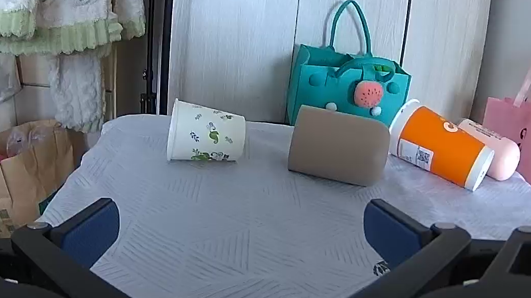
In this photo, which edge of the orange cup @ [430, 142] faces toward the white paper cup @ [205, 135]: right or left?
left

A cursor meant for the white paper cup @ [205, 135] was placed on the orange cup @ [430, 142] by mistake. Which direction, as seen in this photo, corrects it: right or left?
left

